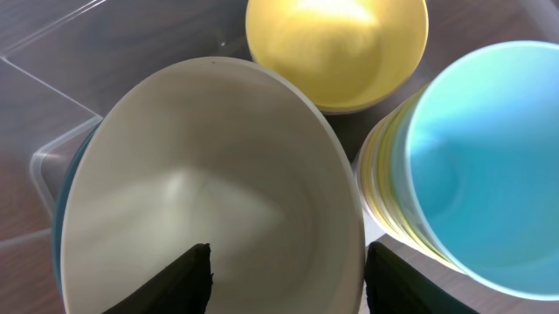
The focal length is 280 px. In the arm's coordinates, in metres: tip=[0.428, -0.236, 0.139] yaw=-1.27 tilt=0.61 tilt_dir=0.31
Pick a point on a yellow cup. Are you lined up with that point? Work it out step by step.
Yellow cup: at (342, 46)
Where the gripper would land if lowered straight down: (281, 224)
Error right in the image ≈ 0.046 m
Error up in the image ≈ 0.139 m
Image right, in the arm's axes = (cos(yaw), sin(yaw)) = (cos(-1.27), sin(-1.27)) = (0.296, -0.955)
Image up, in the arm's axes = (-sin(yaw), cos(yaw)) = (0.955, 0.296)
Move = error right * image right + error up * image up = 0.046 * (0.296, -0.955) + 0.139 * (0.955, 0.296) = (0.146, -0.003) m
New position = tip + move = (0.428, -0.236) + (0.146, -0.003) = (0.574, -0.239) m
Distance to move = sqrt(0.146^2 + (-0.003)^2) = 0.146 m
Lined up (within 0.02 m)? 0.146 >= 0.02, so no
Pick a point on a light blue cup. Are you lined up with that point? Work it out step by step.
Light blue cup: at (476, 147)
Where the gripper would land if lowered straight down: (281, 224)
Error right in the image ≈ 0.100 m
Error up in the image ≈ 0.048 m
Image right, in the arm's axes = (cos(yaw), sin(yaw)) = (cos(-1.27), sin(-1.27)) = (0.296, -0.955)
Image up, in the arm's axes = (-sin(yaw), cos(yaw)) = (0.955, 0.296)
Move = error right * image right + error up * image up = 0.100 * (0.296, -0.955) + 0.048 * (0.955, 0.296) = (0.075, -0.081) m
New position = tip + move = (0.428, -0.236) + (0.075, -0.081) = (0.503, -0.317) m
Distance to move = sqrt(0.075^2 + (-0.081)^2) = 0.110 m
Lined up (within 0.02 m)? 0.110 >= 0.02, so no
